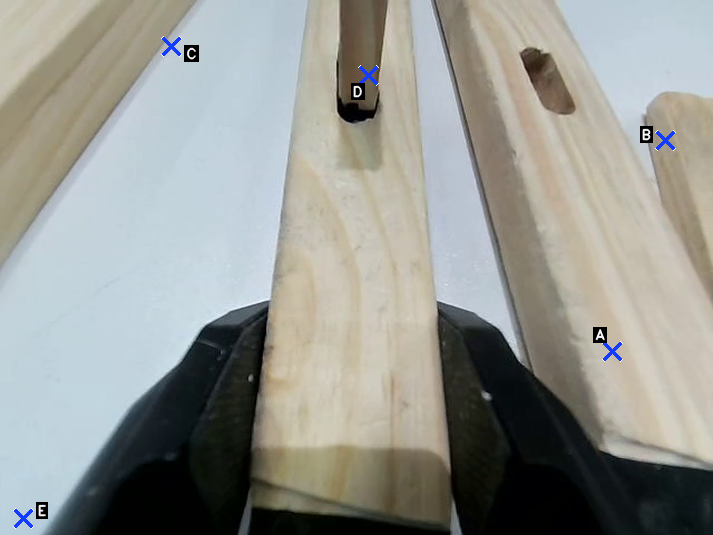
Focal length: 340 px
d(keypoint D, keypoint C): 11.1 centimetres
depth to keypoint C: 14.5 centimetres
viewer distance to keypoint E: 7.3 centimetres
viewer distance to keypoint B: 13.0 centimetres
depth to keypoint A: 7.6 centimetres
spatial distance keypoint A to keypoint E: 13.8 centimetres
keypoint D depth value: 9.0 centimetres
